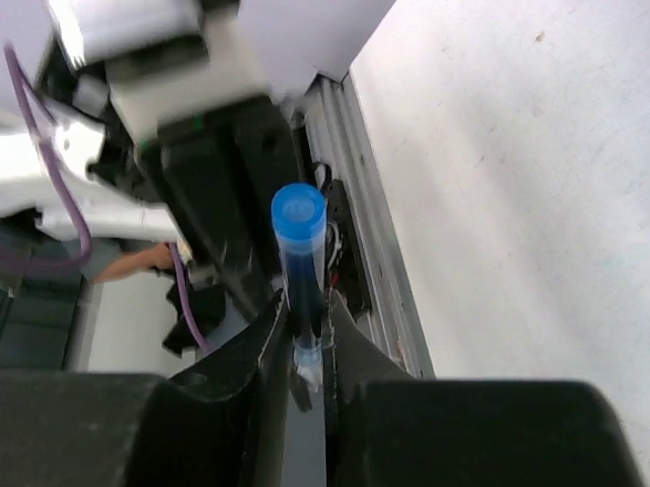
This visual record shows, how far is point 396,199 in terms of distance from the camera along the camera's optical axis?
47.0 centimetres

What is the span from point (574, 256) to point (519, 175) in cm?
8.3

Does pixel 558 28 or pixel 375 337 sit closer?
pixel 558 28

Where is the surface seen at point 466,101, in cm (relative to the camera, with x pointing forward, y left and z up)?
(41.3, -13.5, 13.6)

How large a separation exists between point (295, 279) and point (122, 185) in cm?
25.5

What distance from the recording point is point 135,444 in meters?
0.034

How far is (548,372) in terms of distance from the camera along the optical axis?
287mm

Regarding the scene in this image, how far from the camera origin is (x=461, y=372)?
346 mm

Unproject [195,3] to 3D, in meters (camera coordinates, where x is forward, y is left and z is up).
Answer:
(0.139, 0.041, 0.077)

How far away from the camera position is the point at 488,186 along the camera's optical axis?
36.7cm

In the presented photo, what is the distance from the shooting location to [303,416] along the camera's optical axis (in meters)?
0.526

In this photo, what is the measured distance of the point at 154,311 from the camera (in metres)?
2.150

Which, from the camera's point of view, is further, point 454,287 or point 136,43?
point 454,287

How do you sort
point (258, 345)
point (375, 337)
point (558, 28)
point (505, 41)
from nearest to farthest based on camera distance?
1. point (258, 345)
2. point (558, 28)
3. point (505, 41)
4. point (375, 337)

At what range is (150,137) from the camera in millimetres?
171

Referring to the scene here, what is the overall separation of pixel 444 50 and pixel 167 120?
14.87 inches

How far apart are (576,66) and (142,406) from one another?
0.380 m

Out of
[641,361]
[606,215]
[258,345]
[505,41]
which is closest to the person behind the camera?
[258,345]

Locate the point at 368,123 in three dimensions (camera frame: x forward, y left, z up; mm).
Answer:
(556, -55, 154)

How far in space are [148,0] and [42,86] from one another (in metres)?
0.108

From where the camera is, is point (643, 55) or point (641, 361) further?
point (643, 55)

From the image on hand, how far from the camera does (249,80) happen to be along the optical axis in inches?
6.82

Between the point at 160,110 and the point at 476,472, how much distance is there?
0.171 metres
